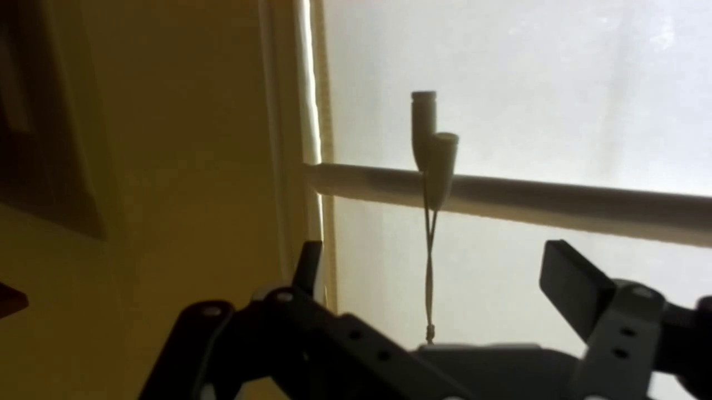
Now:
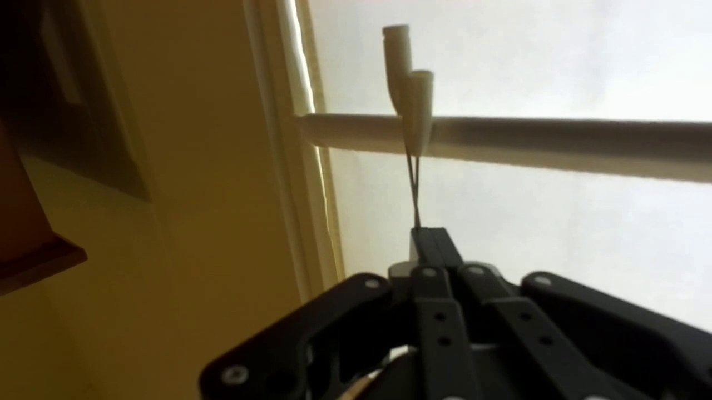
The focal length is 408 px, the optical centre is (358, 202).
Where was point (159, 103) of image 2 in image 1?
[142, 140]
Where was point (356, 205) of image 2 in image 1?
[359, 254]
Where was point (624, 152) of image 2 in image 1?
[642, 220]
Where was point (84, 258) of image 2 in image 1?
[25, 304]
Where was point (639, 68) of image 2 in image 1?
[650, 146]
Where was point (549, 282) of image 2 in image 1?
on the gripper
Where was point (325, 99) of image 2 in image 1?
[334, 149]
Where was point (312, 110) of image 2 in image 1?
[319, 158]
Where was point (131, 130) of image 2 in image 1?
[93, 163]
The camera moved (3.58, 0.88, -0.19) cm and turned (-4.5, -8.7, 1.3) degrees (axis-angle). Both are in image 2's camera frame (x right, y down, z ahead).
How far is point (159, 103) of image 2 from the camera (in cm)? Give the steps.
Same point in image 1: (142, 140)
Lens distortion: small
Corrected for the turn = (142, 140) rotated by (4.5, 8.7, -1.3) degrees = (212, 116)
Disparity in x = 212 - 159 = 53 px
Pixels from centre = 212 - 358 = -146 px
Depth = (focal length × move right - pixels from centre × move ahead) / disparity = (408 × 3.58 - (-146) × (-0.19)) / 53 = (1460.64 - 27.74) / 53 = 1432.9 / 53 = 27.0 cm
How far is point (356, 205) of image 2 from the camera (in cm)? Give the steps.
Same point in image 1: (359, 254)
Lens distortion: small
Corrected for the turn = (359, 254) rotated by (4.5, 8.7, -1.3) degrees = (422, 221)
Disparity in x = 422 - 356 = 66 px
Pixels from centre = 422 - 358 = 64 px
Depth = (focal length × move right - pixels from centre × move ahead) / disparity = (408 × 3.58 - 64 × (-0.19)) / 66 = (1460.64 - (-12.16)) / 66 = 1472.8 / 66 = 22.3 cm
